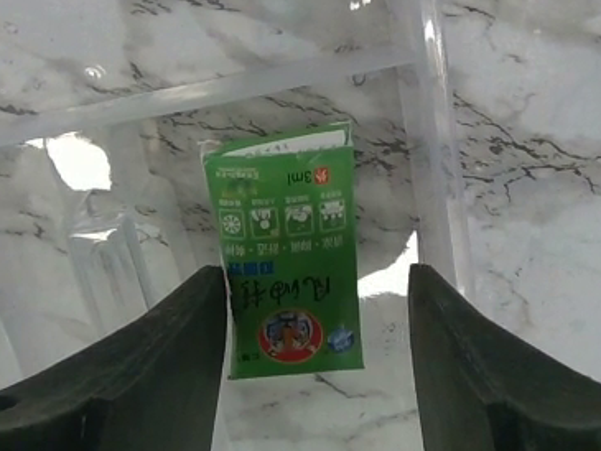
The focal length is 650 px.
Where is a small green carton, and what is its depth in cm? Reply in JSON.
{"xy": [285, 224], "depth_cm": 14.3}
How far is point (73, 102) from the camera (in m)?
0.153
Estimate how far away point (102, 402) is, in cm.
7.4
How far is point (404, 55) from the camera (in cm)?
15.8
